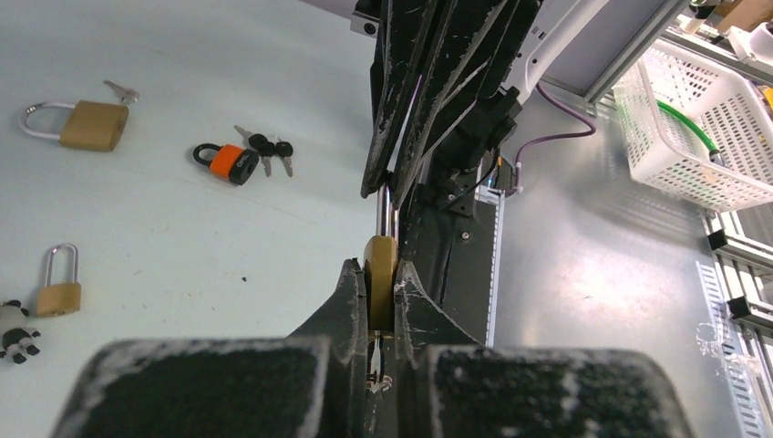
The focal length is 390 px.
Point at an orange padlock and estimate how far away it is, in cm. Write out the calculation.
Position in the image: (231, 164)
Endpoints: (217, 175), (231, 144)
Size in pixels = √((231 - 217)² + (175 - 144)²) = 34 px
True size ≈ 4.2 cm
Depth = focal length · true size / size in pixels = 390 · 4.2 / 34 = 48.2 cm
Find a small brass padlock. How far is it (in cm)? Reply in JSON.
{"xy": [92, 130], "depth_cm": 44.5}
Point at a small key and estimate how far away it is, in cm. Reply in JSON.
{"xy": [283, 145], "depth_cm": 51.3}
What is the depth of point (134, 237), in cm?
40.9
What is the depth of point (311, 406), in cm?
3.5
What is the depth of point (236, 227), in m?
0.446
